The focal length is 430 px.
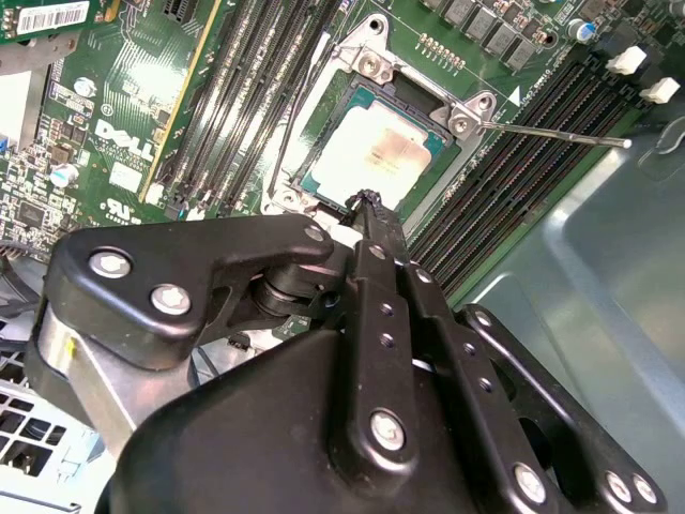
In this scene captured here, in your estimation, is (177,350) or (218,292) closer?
(177,350)

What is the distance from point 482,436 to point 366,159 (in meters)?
0.14

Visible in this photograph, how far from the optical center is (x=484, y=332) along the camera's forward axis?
11.7 cm

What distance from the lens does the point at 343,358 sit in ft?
0.27

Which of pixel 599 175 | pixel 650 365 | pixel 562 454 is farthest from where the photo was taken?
pixel 599 175

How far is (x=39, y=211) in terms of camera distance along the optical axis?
8.34 inches

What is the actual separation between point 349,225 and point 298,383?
0.10m

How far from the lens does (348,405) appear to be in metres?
0.07

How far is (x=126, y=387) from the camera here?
0.219ft

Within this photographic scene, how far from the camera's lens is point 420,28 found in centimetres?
16.6

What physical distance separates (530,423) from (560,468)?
0.01m

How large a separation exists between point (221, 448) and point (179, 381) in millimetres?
19

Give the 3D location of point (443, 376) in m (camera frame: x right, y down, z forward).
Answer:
(0.022, 0.027, 0.091)

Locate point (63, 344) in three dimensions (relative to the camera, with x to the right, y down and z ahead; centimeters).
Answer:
(-4.8, 1.6, 7.3)

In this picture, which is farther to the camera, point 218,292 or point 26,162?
point 26,162

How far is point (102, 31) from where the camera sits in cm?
16.7

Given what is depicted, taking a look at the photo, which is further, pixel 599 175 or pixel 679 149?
pixel 599 175

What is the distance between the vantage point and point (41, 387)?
0.08 m

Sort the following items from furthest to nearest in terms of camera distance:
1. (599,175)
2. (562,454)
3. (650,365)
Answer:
1. (599,175)
2. (650,365)
3. (562,454)

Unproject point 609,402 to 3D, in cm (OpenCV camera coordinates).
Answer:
(9.3, 5.1, 14.5)

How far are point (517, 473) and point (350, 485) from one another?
28 mm

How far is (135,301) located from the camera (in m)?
0.07

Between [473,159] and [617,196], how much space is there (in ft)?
0.21
